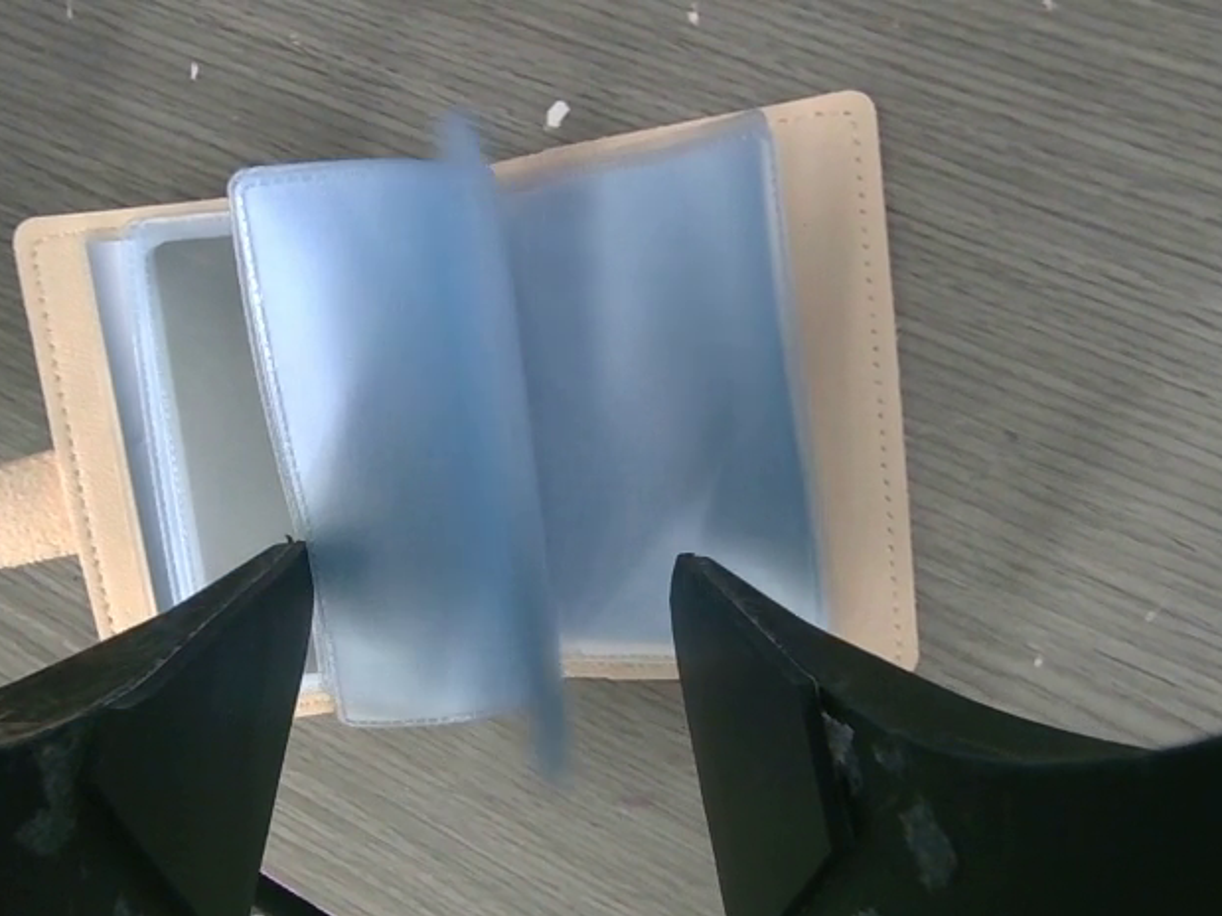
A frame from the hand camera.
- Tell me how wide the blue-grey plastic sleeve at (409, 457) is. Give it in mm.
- 46 millimetres.
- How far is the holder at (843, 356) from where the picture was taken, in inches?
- 6.0 inches.
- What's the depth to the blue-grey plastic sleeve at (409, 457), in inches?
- 5.9 inches.
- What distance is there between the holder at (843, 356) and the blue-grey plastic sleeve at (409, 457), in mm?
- 79 millimetres.
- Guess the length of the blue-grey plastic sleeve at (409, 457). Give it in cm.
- 10.3 centimetres.
